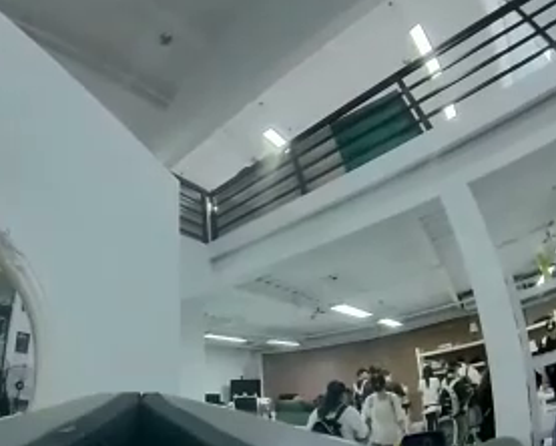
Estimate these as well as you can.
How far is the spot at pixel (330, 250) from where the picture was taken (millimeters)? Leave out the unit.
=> 2965
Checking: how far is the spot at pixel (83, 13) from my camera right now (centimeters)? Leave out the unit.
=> 304.0
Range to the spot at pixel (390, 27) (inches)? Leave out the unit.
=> 151.0
